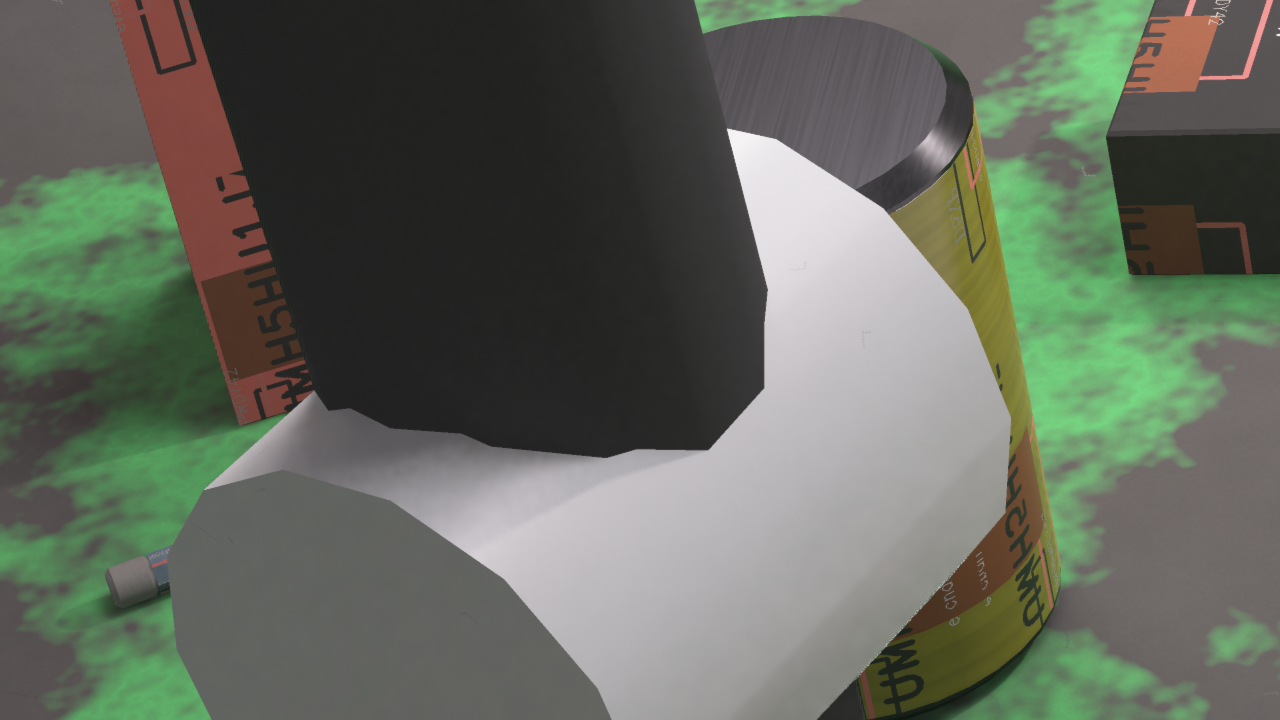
In the comparison between the spot at 231,118 and the spot at 1203,238, the closer to the camera is the spot at 231,118.
In this image, the depth of the spot at 748,530 is roughly 61.4 centimetres.
The depth of the spot at 880,89 is 79.6 centimetres.
The nearer to the camera, of the spot at 331,49 and the spot at 1099,459, is the spot at 331,49.
The straight-line distance between the spot at 748,530 and the spot at 880,89 is 19.6 centimetres.
The spot at 1169,222 is at a depth of 92.0 centimetres.
